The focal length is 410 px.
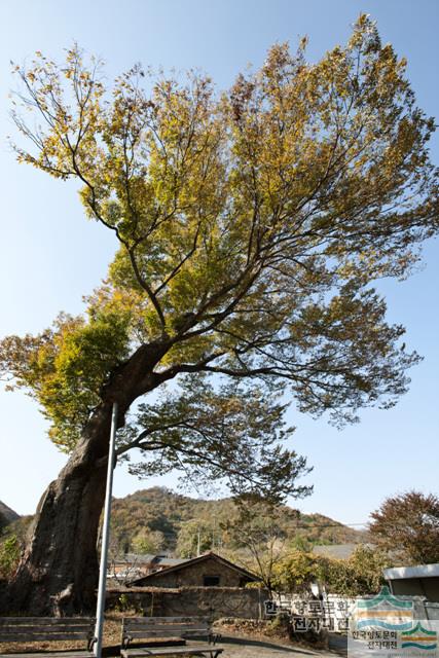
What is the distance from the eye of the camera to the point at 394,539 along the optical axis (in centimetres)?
2345

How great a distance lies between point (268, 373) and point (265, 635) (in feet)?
23.7

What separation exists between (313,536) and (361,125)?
191ft

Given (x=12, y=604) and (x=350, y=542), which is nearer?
(x=12, y=604)

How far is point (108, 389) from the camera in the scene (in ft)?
36.5

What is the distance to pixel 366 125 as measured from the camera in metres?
8.83

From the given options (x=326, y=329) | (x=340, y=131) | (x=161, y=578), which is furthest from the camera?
(x=161, y=578)

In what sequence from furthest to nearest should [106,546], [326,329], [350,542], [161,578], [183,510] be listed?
[183,510], [350,542], [161,578], [326,329], [106,546]

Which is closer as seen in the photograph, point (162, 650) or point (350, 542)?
point (162, 650)

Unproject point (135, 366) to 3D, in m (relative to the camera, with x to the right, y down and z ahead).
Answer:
(-2.27, 1.01, 11.17)

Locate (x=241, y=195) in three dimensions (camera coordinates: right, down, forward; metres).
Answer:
(0.54, -3.34, 10.41)

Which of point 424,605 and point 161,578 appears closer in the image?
point 424,605

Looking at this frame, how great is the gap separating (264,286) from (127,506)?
65.1m

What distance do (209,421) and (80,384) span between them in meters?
3.93

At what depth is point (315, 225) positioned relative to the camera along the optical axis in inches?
390

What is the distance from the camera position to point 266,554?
22.2m

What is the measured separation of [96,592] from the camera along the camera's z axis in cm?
1004

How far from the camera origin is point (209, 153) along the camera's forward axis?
32.9ft

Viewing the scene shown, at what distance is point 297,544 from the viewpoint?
45.3 metres

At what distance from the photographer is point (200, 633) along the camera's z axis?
748cm

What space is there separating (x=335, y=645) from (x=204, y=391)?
8.85 m

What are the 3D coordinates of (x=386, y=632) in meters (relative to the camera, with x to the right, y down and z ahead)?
(4.27, 7.79, 10.63)

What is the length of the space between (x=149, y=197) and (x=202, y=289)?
2714mm
